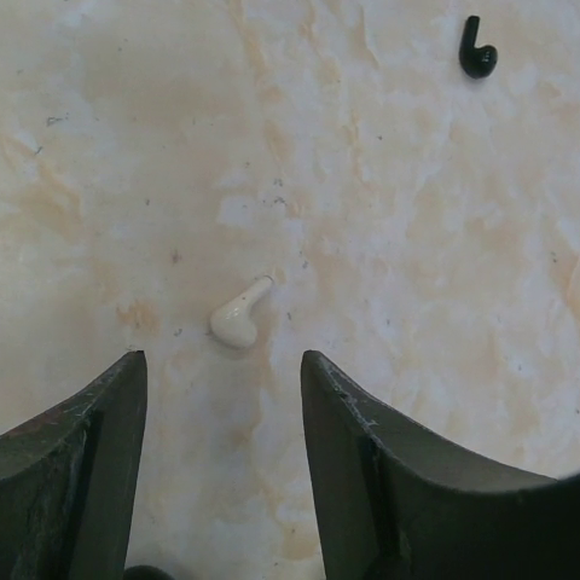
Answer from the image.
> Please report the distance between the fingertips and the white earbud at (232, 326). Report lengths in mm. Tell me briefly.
Looks like 49 mm.
